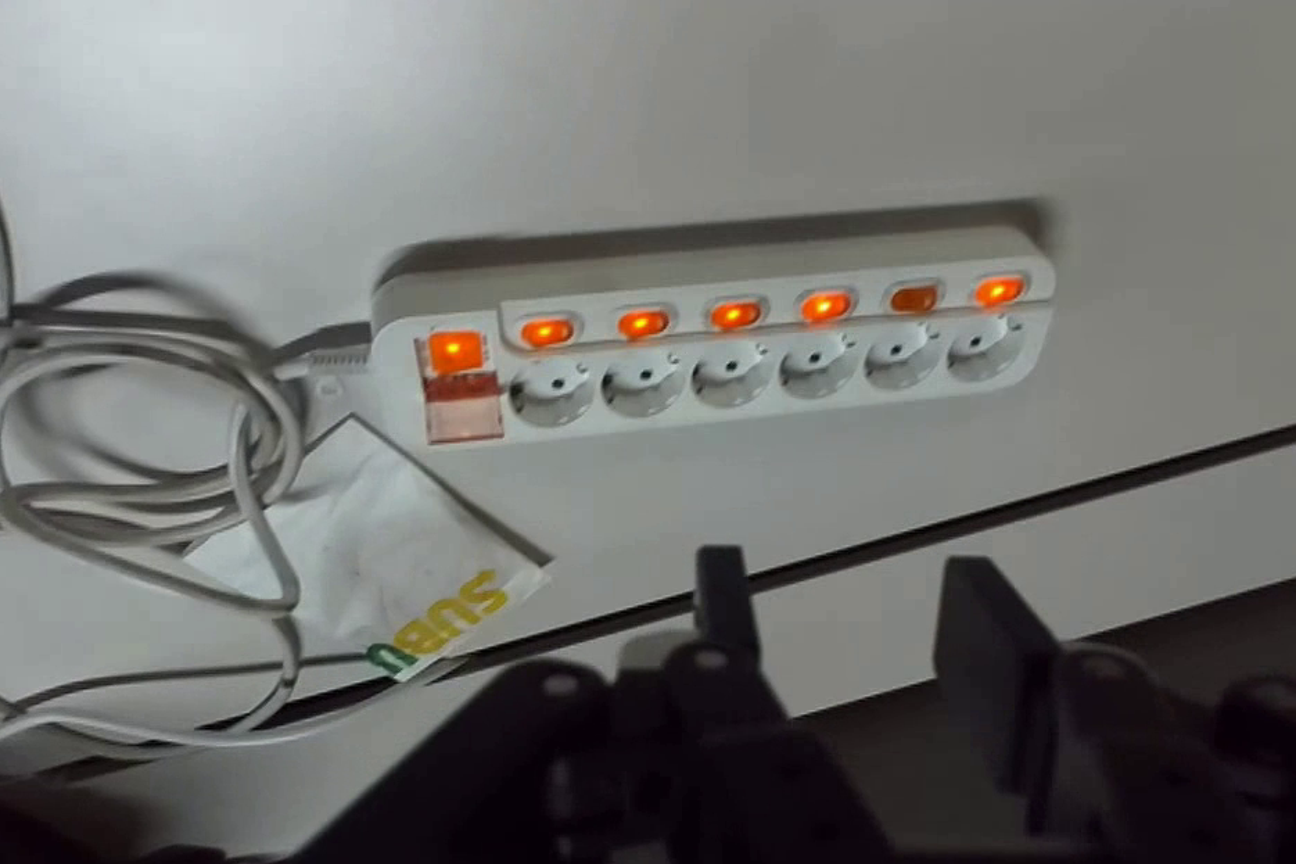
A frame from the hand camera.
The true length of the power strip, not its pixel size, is 32 cm.
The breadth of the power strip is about 8 cm.
